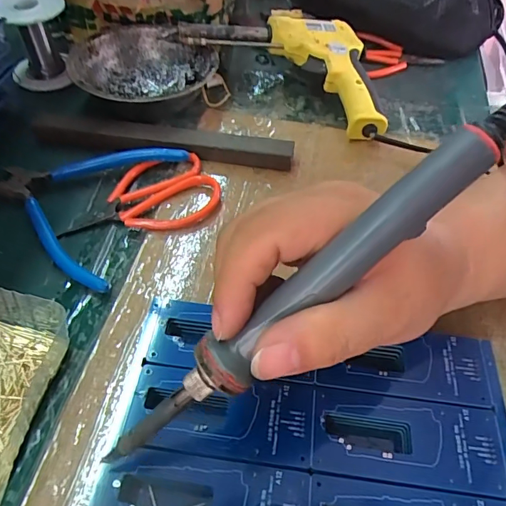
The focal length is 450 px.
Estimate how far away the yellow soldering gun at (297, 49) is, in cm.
42.5
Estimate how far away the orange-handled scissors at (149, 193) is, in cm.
33.2
